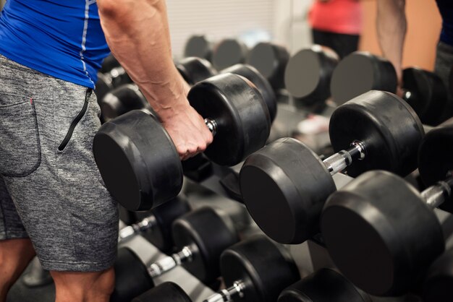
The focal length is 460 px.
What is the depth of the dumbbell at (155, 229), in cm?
158.9
